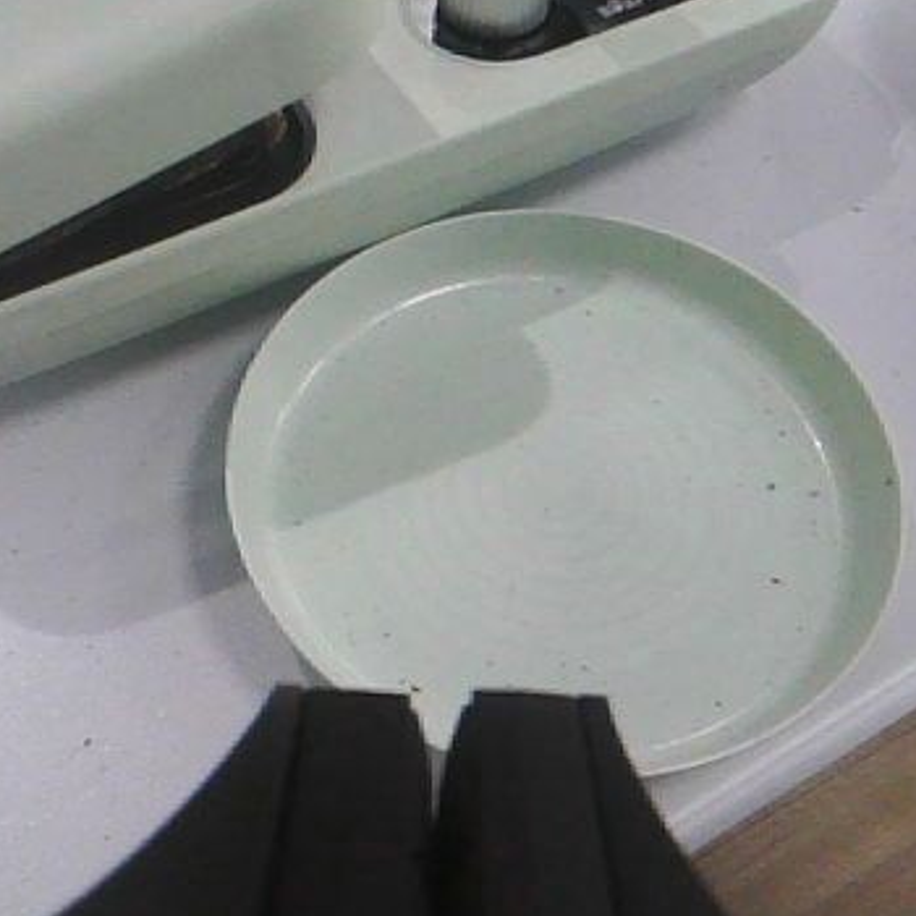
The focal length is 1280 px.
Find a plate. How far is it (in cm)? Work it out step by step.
Location: (548, 451)
Edge pixels: (228, 448), (901, 526)
Apparent size = sqrt((901 - 228)^2 + (526 - 448)^2) = 678 px
Real size: about 18.3 cm
Depth = focal length * real size / apparent size = 1280 * 18.3 / 678 = 34.5 cm
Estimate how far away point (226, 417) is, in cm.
37.6
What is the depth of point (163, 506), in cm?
35.8
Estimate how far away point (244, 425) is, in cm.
35.3
